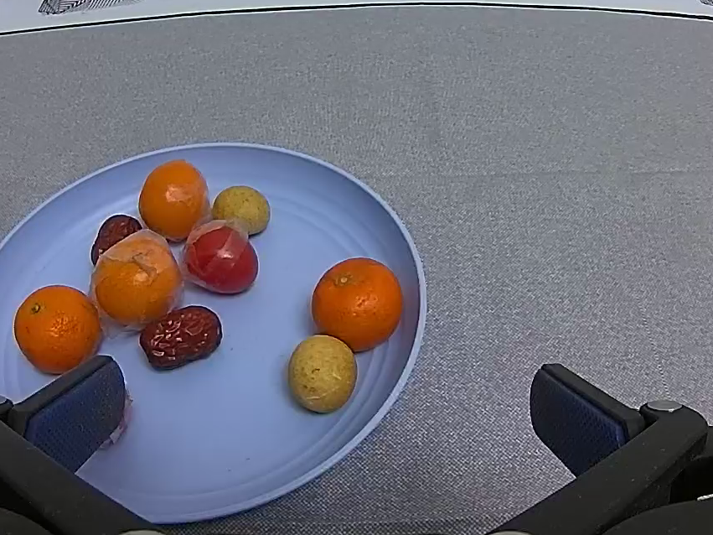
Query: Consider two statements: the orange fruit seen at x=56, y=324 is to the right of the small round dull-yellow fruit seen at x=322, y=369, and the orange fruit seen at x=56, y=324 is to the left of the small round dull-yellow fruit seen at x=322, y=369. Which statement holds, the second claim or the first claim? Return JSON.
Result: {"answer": "the second claim"}
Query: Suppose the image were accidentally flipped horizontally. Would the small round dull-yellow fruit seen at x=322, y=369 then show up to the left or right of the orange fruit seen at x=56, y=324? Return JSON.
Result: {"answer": "left"}
